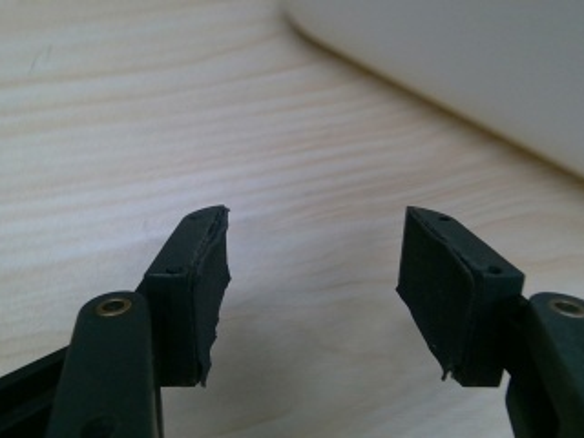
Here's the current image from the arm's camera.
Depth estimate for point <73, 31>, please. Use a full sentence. Relative to the camera, point <73, 31> sits at a depth of 166 millimetres.
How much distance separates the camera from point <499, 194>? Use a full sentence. Seen from the camera, point <499, 194> lies at a depth of 145 millimetres.
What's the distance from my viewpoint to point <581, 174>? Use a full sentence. Point <581, 174> lies at roughly 144 millimetres from the camera.
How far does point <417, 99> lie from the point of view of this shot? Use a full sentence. The estimated depth of point <417, 99> from the camera is 163 millimetres.
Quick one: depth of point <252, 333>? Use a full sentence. The depth of point <252, 333> is 116 millimetres.
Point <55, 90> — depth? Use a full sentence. Point <55, 90> sits 151 millimetres from the camera.
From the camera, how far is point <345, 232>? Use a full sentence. Looking through the camera, point <345, 232> is about 133 millimetres away.
